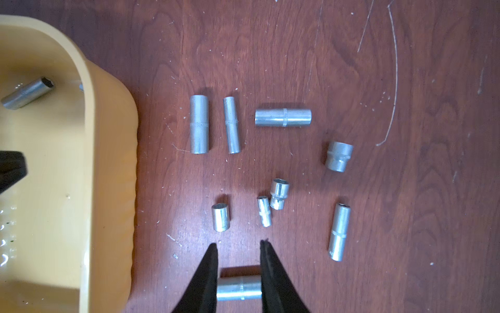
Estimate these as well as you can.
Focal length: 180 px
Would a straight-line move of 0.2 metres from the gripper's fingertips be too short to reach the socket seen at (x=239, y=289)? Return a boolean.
false
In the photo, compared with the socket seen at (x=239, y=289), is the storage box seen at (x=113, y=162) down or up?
up
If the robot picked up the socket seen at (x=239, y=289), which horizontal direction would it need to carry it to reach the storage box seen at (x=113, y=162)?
left
